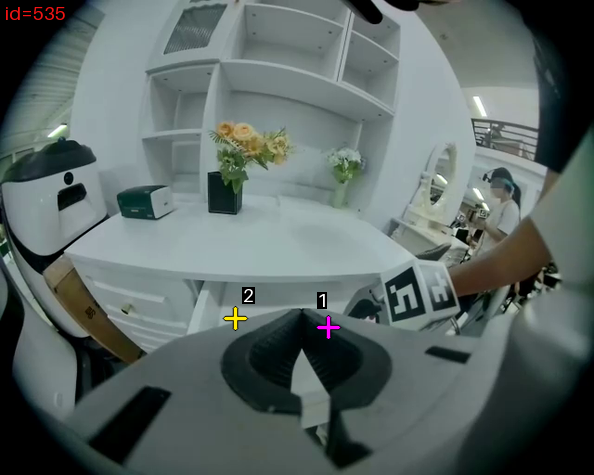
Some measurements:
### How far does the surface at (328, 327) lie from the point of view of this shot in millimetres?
approx. 76 millimetres

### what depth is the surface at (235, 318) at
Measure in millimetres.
approx. 255 millimetres

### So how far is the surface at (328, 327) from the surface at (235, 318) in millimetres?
approx. 259 millimetres

